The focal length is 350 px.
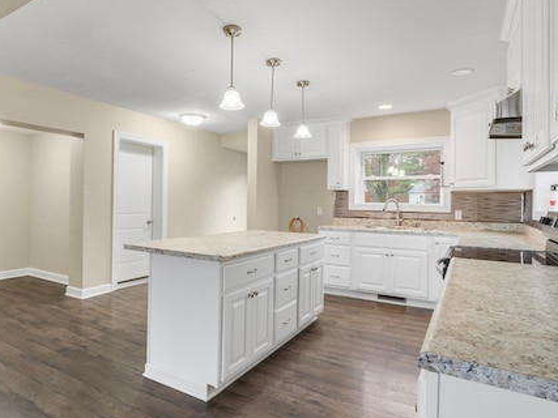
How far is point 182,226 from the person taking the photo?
537cm

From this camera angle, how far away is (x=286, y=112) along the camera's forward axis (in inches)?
183

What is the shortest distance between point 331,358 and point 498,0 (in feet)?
8.62

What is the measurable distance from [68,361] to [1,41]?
2.51 meters

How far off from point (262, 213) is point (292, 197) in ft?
2.36

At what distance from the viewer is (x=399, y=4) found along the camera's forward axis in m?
2.15

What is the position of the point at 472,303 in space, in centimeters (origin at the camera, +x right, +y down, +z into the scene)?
(59, 29, 111)

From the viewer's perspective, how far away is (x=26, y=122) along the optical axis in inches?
135

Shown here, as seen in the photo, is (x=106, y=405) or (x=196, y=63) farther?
(x=196, y=63)

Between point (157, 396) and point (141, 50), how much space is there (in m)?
2.54

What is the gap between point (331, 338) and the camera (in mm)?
3130

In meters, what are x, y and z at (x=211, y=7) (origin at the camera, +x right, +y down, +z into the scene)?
(-0.43, -1.26, 2.11)

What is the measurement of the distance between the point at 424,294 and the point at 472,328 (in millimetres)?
3451

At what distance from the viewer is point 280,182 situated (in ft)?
18.2

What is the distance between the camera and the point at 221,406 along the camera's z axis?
6.69ft

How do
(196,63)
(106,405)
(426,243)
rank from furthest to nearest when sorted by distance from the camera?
(426,243) > (196,63) > (106,405)

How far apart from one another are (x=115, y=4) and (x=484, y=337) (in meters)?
2.50

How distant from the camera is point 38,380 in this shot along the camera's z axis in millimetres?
2209

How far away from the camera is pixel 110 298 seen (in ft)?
13.4

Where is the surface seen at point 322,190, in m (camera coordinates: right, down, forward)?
(0.63, -0.29, 5.30)

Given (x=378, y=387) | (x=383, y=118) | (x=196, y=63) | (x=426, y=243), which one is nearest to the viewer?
(x=378, y=387)

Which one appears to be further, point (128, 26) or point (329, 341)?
point (329, 341)

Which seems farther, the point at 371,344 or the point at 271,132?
the point at 271,132
